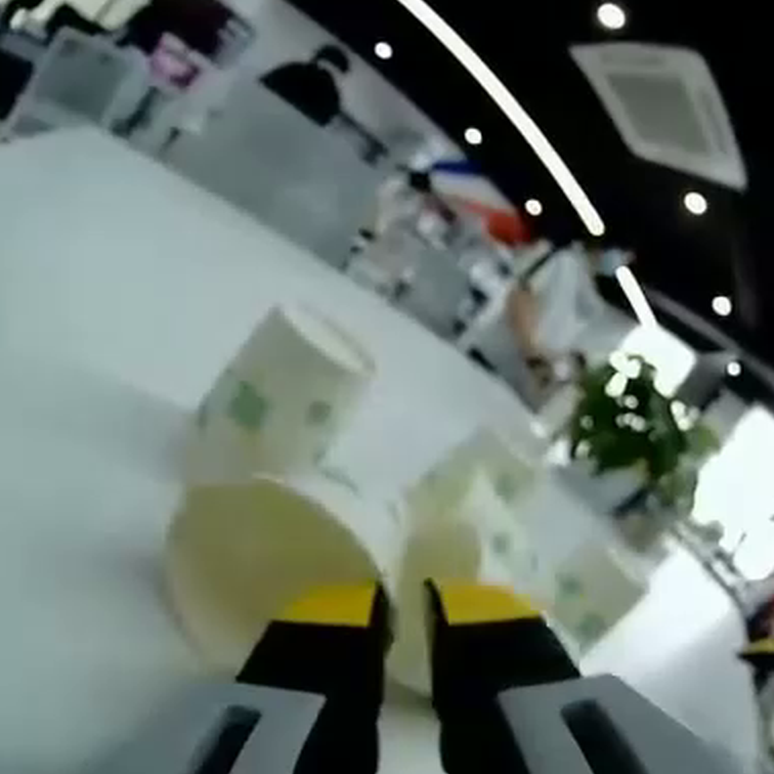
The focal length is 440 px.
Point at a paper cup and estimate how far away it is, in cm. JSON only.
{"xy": [289, 392], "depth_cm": 16.6}
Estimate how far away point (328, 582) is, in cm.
10.5
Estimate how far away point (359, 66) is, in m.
3.691
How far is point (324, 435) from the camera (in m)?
0.180
